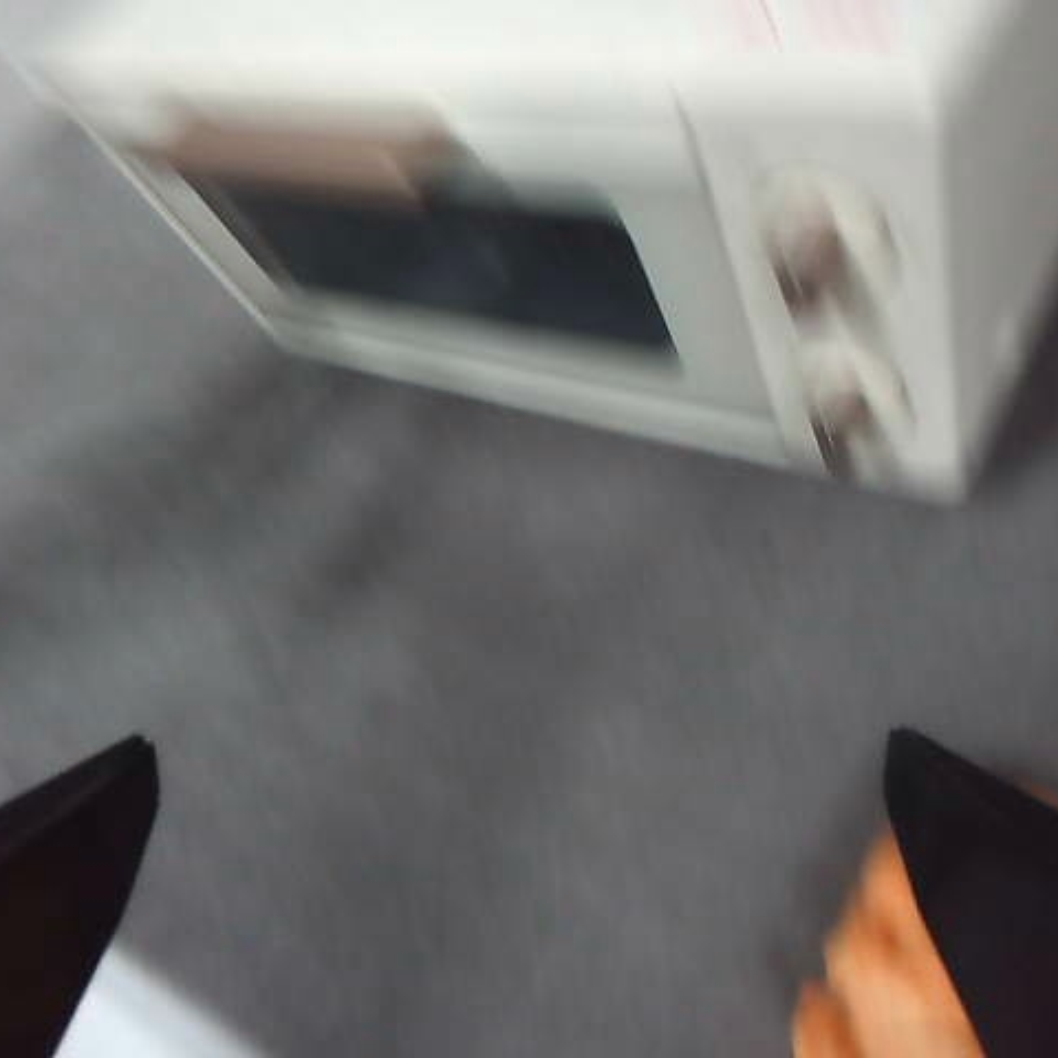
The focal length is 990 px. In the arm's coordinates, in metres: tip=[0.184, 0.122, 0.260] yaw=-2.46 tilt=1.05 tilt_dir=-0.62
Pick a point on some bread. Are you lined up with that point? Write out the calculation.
Bread: pixel (871, 975)
Going straight down, the gripper lands at: (833, 1041)
Gap right in the picture ≈ 0.015 m
Gap up in the picture ≈ 0.015 m
Picture right, in the arm's axes = (cos(yaw), sin(yaw)) = (cos(-2.46), sin(-2.46)) = (-0.777, -0.630)
Picture up, in the arm's axes = (-sin(yaw), cos(yaw)) = (0.630, -0.777)
Move = gap right × picture right + gap up × picture up = 0.015 × (-0.777, -0.630) + 0.015 × (0.630, -0.777) = (-0.002, -0.021) m
Target = tip + move = (0.184, 0.122) + (-0.002, -0.021) = (0.182, 0.101) m
Distance to move = √((-0.002)² + (-0.021)²) = 0.021 m
Lined up (within 0.02 m)? 0.021 ≥ 0.02, so no
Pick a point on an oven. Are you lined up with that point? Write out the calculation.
Oven: pixel (549, 199)
Going straight down, the gripper lands at: (833, 1041)
Gap right in the picture ≈ -0.025 m
Gap up in the picture ≈ 0.220 m
Picture right, in the arm's axes = (cos(yaw), sin(yaw)) = (cos(-2.46), sin(-2.46)) = (-0.777, -0.630)
Picture up, in the arm's axes = (-sin(yaw), cos(yaw)) = (0.630, -0.777)
Move = gap right × picture right + gap up × picture up = -0.025 × (-0.777, -0.630) + 0.220 × (0.630, -0.777) = (0.158, -0.155) m
Target = tip + move = (0.184, 0.122) + (0.158, -0.155) = (0.342, -0.033) m
Distance to move = √(0.158² + (-0.155)²) = 0.221 m
Lined up (within 0.02 m)? 0.221 ≥ 0.02, so no
